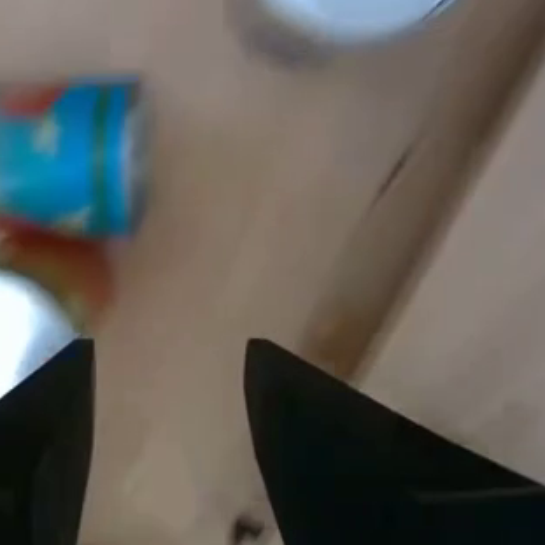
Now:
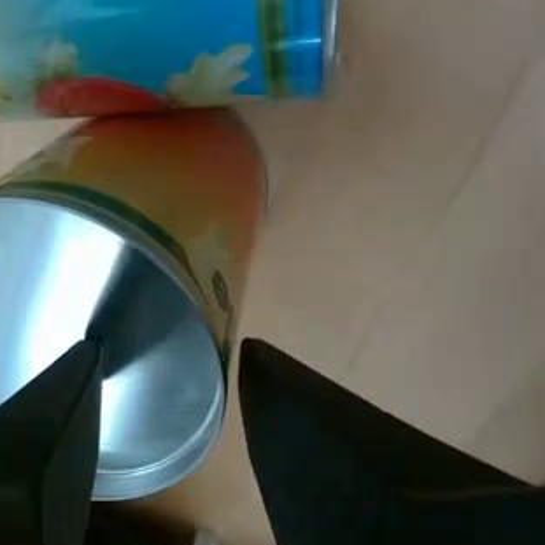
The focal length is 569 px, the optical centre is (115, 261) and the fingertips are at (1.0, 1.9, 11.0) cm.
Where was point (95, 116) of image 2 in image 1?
[13, 234]
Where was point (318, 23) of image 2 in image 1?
[121, 193]
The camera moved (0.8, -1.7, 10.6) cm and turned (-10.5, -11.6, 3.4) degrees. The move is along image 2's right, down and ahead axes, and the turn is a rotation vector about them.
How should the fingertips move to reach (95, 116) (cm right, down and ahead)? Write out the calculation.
Same point in image 1: (13, 234)
Lens distortion: small
With the camera's turn undone = (13, 234) rotated by (10.5, 11.6, -3.4) degrees = (124, 131)
Shift in x = 124 - 95 = 29 px
Pixels from centre = 124 - 115 = 9 px
Depth = (focal length · move right - pixels from centre · move ahead) / shift = (569 · 0.8 - 9 · 10.6) / 29 = (455.2 - 95.4) / 29 = 359.8 / 29 = 12.4 cm
Right of the camera = (x - centre x) · depth / focal length = (95 - 115) · 12.4 / 569 = -0.4 cm
Down from the camera = (y - centre y) · depth / focal length = (116 - 261) · 12.4 / 569 = -3.2 cm
From the fingertips = (right, down, depth) - fingertips = (-0.4, -3.2, 12.4) - (1.0, 1.9, 11.0) = (-1.4, -5.1, 1.4) cm
Is that point where the fingertips would close? no
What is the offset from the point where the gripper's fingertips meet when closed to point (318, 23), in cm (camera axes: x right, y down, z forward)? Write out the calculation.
Same point in image 1: (121, 193)
Lens distortion: small
With the camera's turn undone = (121, 193) rotated by (10.5, 11.6, -3.4) degrees = (233, 77)
Shift in x = 233 - 318 = -85 px
Pixels from centre = 233 - 115 = 118 px
Depth = (focal length · move right - pixels from centre · move ahead) / shift = (569 · 0.8 - 118 · 10.6) / (-85) = (455.2 - 1250.8) / (-85) = -795.6 / (-85) = 9.4 cm
Right of the camera = (x - centre x) · depth / focal length = (318 - 115) · 9.4 / 569 = 3.4 cm
Down from the camera = (y - centre y) · depth / focal length = (23 - 261) · 9.4 / 569 = -3.9 cm
From the fingertips = (right, down, depth) - fingertips = (3.4, -3.9, 9.4) - (1.0, 1.9, 11.0) = (2.4, -5.8, -1.6) cm
Is that point where the fingertips would close? no
